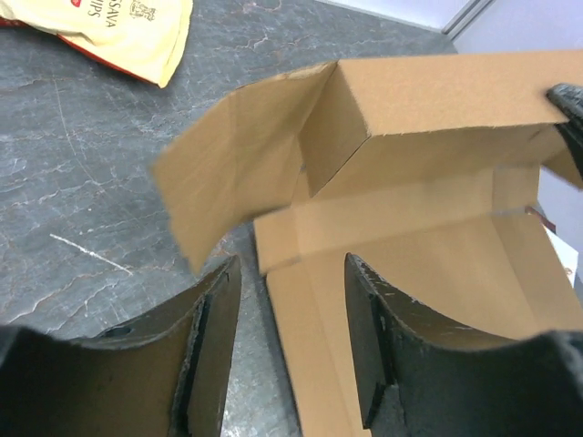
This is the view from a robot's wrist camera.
Pick whichever of the brown corrugated cardboard box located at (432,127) and the cream-and-red snack bag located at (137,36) is closer to the fingertips. -> That's the brown corrugated cardboard box.
